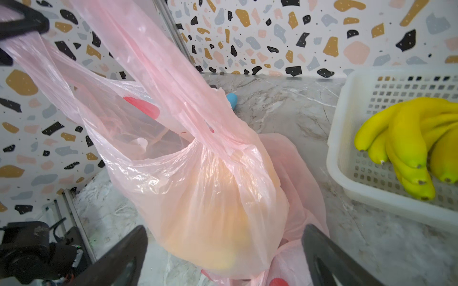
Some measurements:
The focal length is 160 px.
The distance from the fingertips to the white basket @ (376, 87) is 41cm.
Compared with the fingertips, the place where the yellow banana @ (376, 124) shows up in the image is higher.
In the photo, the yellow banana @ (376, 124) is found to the right of the gripper.
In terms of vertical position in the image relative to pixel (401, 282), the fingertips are further up.
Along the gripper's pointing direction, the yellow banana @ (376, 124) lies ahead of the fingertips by 23cm.
